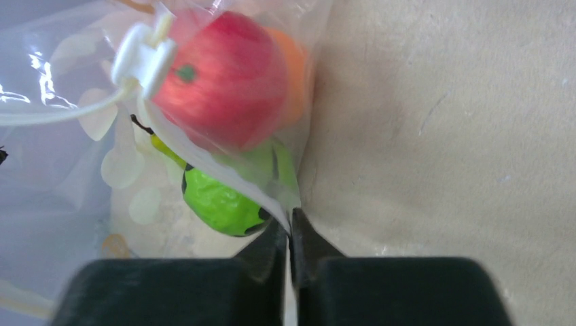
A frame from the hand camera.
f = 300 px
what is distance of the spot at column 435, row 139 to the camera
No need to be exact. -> 20 centimeters
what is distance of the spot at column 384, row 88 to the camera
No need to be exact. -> 21 centimeters
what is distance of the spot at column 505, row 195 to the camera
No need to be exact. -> 17 centimeters
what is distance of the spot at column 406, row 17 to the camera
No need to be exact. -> 20 centimeters
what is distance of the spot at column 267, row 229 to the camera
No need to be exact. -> 12 centimeters
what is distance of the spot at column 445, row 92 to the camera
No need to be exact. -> 19 centimeters
